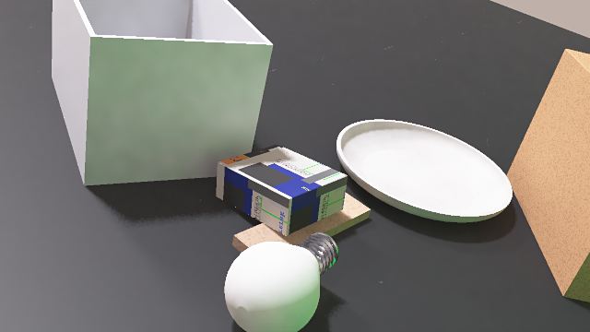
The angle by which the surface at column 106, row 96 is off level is 90 degrees.
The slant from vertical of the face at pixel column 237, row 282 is 25 degrees.
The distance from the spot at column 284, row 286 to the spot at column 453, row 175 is 32.1 centimeters.
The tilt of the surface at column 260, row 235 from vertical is 90 degrees.
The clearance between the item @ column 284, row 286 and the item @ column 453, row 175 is 11.5 centimeters.
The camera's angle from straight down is 60 degrees.
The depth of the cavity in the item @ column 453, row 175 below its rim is 2.0 centimeters.
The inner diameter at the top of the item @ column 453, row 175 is 16.5 centimeters.
